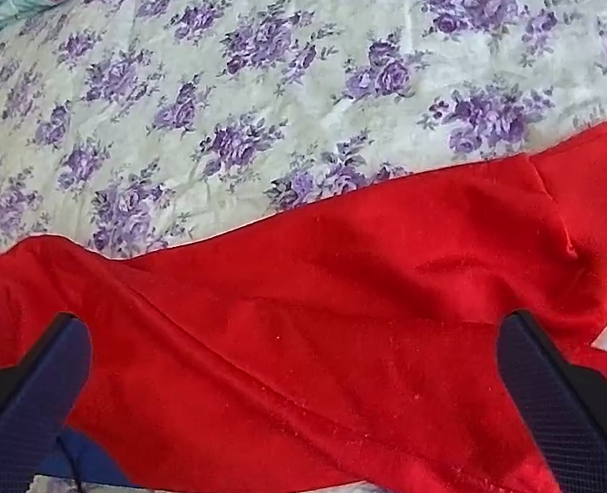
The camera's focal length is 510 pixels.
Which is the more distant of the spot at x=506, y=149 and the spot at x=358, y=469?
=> The spot at x=506, y=149
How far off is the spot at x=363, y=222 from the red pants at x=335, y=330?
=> 0.054m
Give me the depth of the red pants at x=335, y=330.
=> 0.219m
